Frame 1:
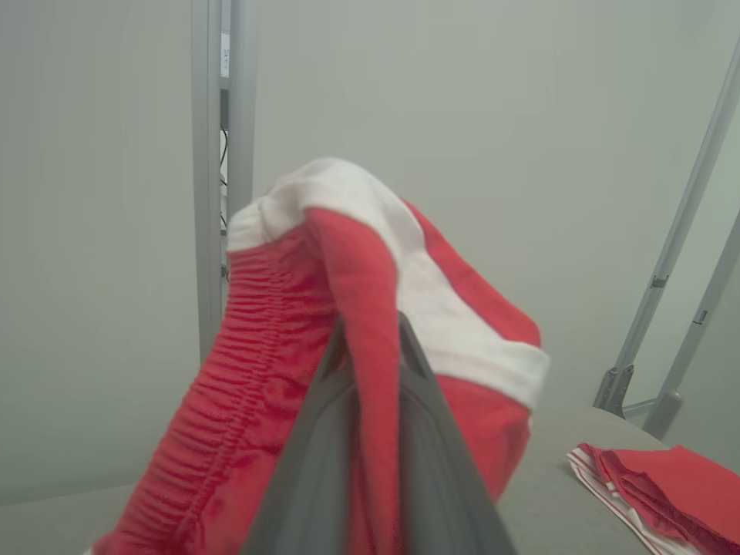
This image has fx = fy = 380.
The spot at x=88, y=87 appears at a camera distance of 44.1 centimetres.
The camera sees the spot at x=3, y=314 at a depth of 48.2 centimetres.
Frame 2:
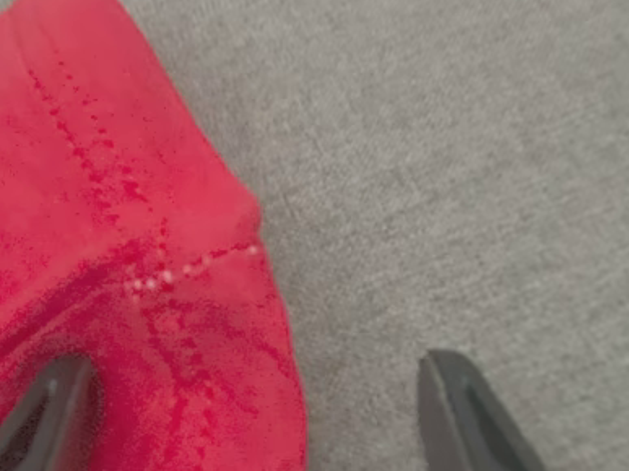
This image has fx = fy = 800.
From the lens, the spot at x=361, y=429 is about 10.6 centimetres away.
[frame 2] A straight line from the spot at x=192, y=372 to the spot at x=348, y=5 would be 8.1 centimetres long.
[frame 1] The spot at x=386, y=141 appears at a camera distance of 59.6 centimetres.
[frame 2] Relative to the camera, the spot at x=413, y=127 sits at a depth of 13.3 centimetres.
